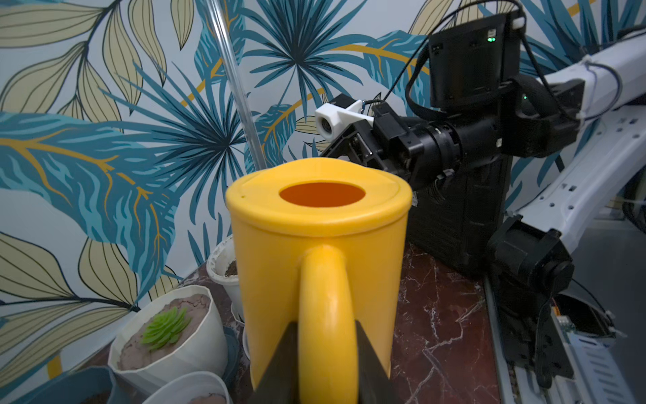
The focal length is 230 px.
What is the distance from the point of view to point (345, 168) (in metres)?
0.139

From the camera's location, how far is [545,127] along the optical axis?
20.6 cm

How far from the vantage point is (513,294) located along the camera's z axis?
35.4cm

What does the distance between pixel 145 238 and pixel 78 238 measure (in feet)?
0.398

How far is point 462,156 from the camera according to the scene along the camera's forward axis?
210mm

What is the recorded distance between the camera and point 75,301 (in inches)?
18.50

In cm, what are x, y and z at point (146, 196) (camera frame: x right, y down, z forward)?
(-45.3, -1.2, 58.3)

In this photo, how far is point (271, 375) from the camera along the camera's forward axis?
66 mm

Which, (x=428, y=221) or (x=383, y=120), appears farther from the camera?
(x=428, y=221)

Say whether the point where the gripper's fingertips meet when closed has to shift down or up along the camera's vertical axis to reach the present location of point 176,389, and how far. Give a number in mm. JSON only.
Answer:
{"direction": "down", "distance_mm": 158}

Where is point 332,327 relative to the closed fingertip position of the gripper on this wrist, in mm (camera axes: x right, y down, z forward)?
(3, -19, -35)

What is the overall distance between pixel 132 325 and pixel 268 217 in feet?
1.404

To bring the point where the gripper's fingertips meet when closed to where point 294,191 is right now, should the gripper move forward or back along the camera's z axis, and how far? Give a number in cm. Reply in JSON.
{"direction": "forward", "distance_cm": 2.4}

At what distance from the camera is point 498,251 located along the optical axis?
1.114 ft

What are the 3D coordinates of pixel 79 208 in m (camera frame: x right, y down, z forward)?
(-0.511, 0.014, 0.475)

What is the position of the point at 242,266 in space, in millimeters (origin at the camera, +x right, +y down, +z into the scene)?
(-36, 28, 103)

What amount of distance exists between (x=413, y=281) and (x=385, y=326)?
0.418m

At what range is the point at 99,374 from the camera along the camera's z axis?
0.979 feet

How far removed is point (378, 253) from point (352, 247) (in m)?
0.013

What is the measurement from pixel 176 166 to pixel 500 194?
2.524ft

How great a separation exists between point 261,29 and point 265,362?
0.829 metres

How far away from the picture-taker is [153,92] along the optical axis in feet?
1.942

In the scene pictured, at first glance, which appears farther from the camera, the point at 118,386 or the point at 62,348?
the point at 62,348

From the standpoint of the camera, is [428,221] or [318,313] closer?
[318,313]

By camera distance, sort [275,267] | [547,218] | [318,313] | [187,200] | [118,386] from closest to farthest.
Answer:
[318,313] → [275,267] → [118,386] → [547,218] → [187,200]

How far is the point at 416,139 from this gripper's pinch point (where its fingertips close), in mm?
145

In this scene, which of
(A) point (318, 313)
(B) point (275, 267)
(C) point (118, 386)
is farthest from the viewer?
(C) point (118, 386)
